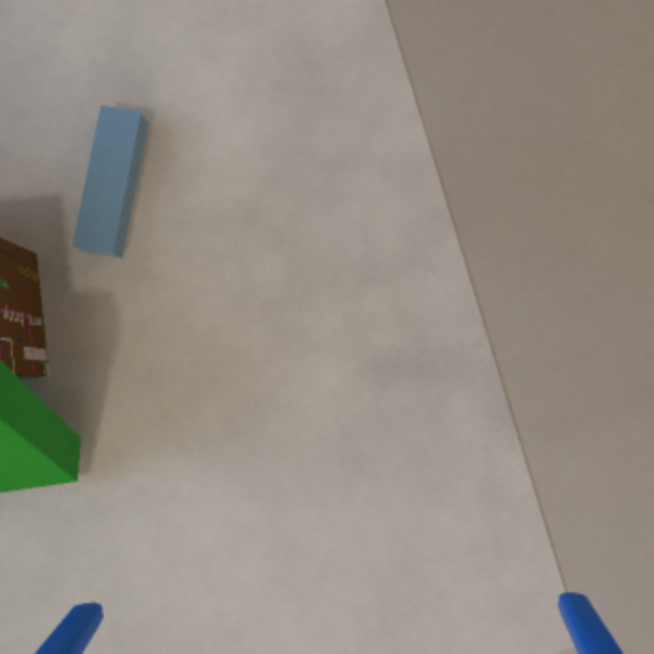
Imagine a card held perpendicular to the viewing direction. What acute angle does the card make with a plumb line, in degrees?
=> 85
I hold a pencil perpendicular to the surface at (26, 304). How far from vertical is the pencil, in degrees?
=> 90
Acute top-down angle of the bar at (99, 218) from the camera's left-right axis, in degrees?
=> 81
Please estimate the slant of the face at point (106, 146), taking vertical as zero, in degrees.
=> 90
